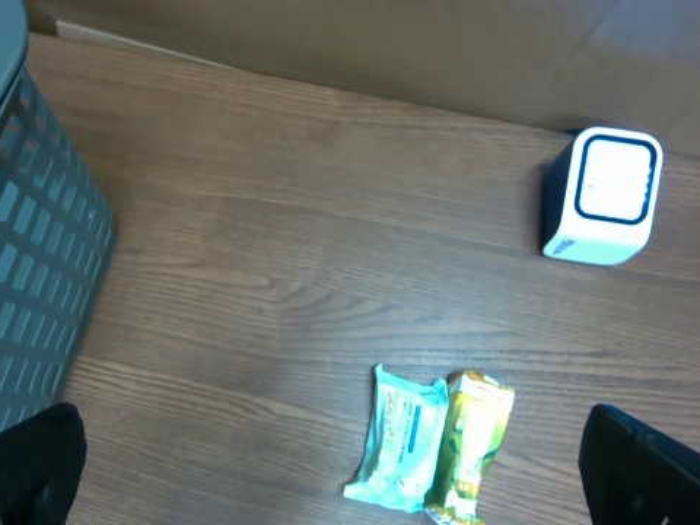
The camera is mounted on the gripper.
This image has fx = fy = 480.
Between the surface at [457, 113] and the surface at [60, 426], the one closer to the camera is the surface at [60, 426].
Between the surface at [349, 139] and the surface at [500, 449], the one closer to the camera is the surface at [500, 449].
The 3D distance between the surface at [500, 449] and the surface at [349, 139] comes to 0.377 metres.
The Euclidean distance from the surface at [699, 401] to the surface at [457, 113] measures 0.408 metres.
